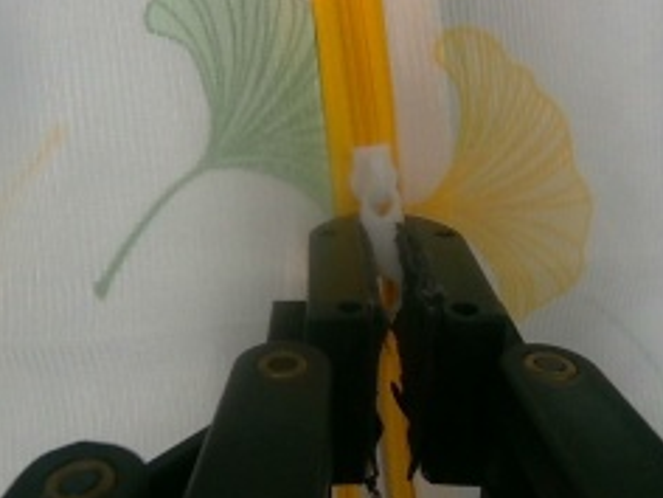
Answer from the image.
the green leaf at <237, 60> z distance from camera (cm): 12.6
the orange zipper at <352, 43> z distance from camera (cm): 10.9
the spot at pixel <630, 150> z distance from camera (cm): 14.0
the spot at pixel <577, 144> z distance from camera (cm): 13.8
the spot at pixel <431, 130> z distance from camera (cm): 12.8
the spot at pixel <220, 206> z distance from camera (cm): 12.5
